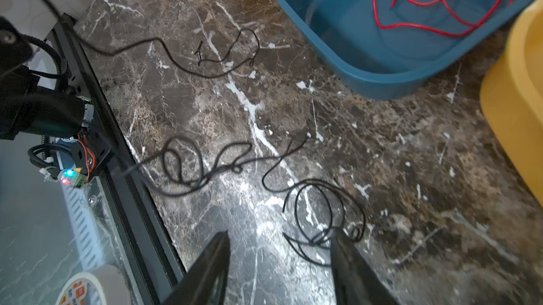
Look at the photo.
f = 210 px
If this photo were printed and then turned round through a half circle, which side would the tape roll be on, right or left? right
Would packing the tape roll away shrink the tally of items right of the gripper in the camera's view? no
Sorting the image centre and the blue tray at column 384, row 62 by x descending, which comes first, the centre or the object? the object
